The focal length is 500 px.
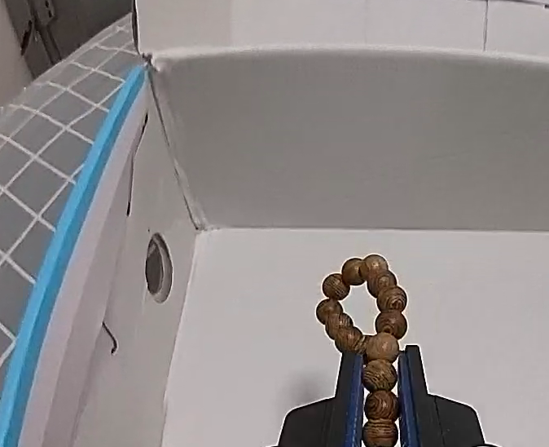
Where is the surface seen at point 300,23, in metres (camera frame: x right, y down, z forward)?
(0.017, -0.178, 0.423)

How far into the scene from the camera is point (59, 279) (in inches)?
5.99

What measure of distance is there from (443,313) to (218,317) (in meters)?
0.122

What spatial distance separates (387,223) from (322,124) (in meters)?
0.082

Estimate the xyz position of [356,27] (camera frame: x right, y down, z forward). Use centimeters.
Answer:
(6.7, -17.5, 41.8)

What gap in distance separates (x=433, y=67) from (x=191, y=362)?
18.8cm

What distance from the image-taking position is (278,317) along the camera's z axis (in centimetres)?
26.6

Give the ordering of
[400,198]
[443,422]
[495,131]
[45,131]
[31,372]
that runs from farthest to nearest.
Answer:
[45,131] > [400,198] > [495,131] > [31,372] > [443,422]

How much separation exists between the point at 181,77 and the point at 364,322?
15.0 centimetres

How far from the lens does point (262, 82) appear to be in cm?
22.7

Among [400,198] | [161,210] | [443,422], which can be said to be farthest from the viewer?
[400,198]

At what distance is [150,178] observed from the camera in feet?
0.776

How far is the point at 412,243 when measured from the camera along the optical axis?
0.287 m

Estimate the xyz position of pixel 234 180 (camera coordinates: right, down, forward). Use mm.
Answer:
(-23, -24, 277)

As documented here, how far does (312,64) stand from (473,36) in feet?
0.872

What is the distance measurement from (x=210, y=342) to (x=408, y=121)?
0.152 metres

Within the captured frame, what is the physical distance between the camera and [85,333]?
0.163 m

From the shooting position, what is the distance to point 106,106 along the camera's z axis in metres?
0.405

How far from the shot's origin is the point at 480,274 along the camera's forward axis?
10.53 inches

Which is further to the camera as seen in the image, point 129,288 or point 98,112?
point 98,112

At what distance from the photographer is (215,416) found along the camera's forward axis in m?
0.234

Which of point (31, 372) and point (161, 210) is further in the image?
point (161, 210)

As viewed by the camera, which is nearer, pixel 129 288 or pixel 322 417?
pixel 322 417
